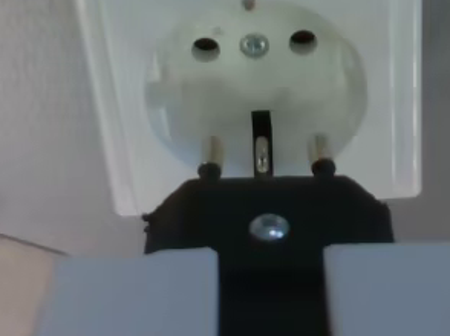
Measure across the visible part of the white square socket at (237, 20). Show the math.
Actual span ≈ 5.9 cm
Edge pixels: (82, 31), (419, 9)
Span in the image = √((419 - 82)² + (31 - 9)²) = 338 px
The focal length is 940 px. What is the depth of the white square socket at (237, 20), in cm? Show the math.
Depth = focal length · actual span / span in the image = 940 · 5.9 / 338 = 16.4 cm
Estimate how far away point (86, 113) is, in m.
0.23
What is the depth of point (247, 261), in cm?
11.3
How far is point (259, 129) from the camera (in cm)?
18.6
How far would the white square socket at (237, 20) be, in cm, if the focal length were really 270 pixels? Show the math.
Depth = focal length · actual span / span in the image = 270 · 5.9 / 338 = 4.7 cm
